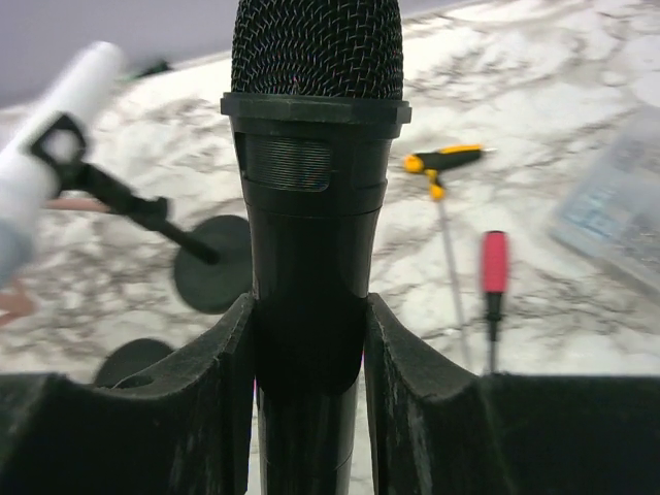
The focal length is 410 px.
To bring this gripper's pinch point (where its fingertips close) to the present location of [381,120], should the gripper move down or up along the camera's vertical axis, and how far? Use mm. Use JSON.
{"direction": "up", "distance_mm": 51}

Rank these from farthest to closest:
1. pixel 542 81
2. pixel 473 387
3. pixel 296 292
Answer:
pixel 542 81
pixel 296 292
pixel 473 387

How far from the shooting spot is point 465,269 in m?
0.374

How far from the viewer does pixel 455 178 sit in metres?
0.410

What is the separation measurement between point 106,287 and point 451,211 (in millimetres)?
404

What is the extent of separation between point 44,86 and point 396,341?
79.9 cm

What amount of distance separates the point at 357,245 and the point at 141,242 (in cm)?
44.8

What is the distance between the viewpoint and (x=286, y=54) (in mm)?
95

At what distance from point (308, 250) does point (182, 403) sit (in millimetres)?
54

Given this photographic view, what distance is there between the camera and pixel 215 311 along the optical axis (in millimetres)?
423

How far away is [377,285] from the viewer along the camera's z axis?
391 mm

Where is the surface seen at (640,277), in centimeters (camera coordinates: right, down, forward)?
(25.6, 2.3, 33.2)

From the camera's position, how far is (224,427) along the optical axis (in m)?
0.081

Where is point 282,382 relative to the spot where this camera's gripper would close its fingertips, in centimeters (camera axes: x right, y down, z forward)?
(-1.0, 2.1, -2.5)

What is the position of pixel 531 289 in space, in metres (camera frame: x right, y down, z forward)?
(0.174, 0.034, 0.352)

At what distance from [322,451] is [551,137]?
0.388m

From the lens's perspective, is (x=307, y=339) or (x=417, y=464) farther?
(x=307, y=339)

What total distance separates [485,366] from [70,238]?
52.0 cm

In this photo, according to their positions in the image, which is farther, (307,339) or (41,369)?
(41,369)

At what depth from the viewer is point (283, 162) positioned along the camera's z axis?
97 millimetres

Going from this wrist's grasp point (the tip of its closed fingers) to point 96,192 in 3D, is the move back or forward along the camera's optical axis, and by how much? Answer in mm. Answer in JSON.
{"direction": "forward", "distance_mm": 135}

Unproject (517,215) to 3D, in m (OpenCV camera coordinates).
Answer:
(0.173, -0.033, 0.380)

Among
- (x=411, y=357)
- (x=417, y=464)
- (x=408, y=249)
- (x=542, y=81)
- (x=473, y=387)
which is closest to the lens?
(x=473, y=387)

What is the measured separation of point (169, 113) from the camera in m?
0.562

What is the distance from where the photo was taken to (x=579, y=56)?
1.390ft

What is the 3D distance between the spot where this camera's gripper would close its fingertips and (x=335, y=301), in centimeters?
3.5
